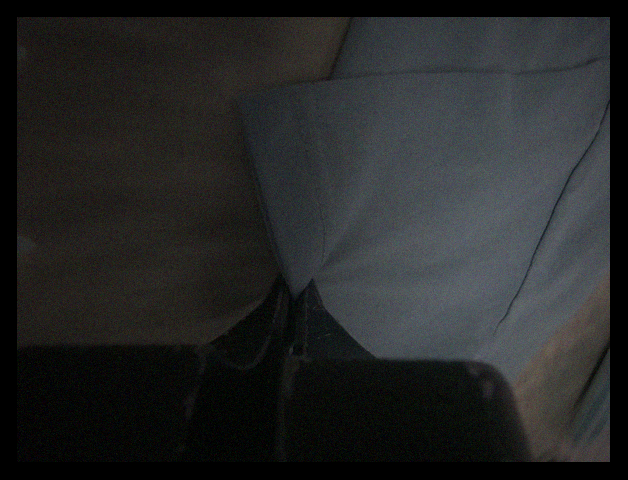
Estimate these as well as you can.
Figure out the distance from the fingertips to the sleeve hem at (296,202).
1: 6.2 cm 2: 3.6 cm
2
